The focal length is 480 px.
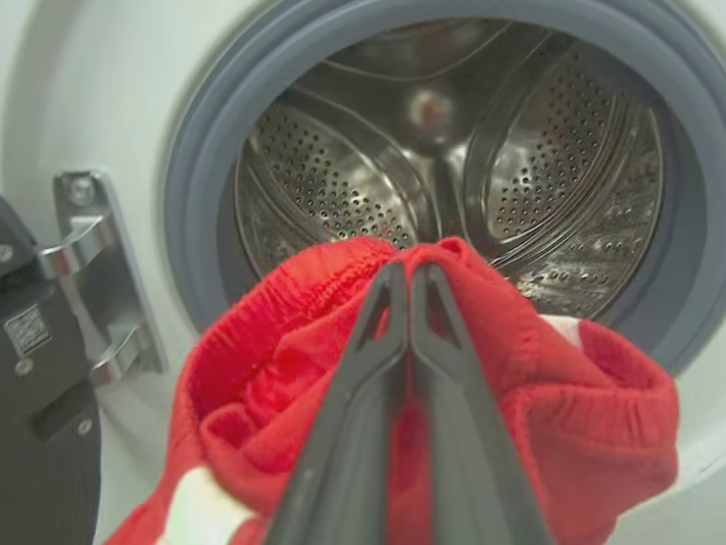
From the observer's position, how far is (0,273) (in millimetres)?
236

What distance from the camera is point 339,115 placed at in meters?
0.622

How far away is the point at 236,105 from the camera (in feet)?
0.800

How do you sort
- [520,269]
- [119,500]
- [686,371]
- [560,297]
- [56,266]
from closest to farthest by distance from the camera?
[56,266] < [686,371] < [119,500] < [560,297] < [520,269]

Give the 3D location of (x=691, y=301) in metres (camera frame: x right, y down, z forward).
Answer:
(0.204, 0.019, 0.279)

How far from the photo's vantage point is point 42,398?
0.269 meters

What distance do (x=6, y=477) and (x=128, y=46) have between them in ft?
0.726

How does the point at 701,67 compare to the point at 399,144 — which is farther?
the point at 399,144

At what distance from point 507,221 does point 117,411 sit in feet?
1.762

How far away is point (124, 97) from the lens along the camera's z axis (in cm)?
25.1

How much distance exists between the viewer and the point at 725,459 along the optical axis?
32.8cm

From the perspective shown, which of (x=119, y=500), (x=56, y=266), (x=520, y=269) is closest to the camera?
(x=56, y=266)

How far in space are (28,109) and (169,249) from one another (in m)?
0.097

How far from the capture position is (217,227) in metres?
0.291

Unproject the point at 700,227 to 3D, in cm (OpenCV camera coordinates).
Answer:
(19.9, -2.6, 26.2)

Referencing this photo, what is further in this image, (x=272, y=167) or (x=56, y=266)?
(x=272, y=167)

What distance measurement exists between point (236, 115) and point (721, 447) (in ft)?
1.305

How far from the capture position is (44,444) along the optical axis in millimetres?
275

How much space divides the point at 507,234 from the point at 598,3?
0.523 m

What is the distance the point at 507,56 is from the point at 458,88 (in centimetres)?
7.1

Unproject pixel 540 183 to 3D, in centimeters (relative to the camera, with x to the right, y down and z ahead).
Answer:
(25.2, -12.6, 66.0)

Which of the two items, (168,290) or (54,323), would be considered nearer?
(54,323)

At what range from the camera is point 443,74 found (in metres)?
0.585
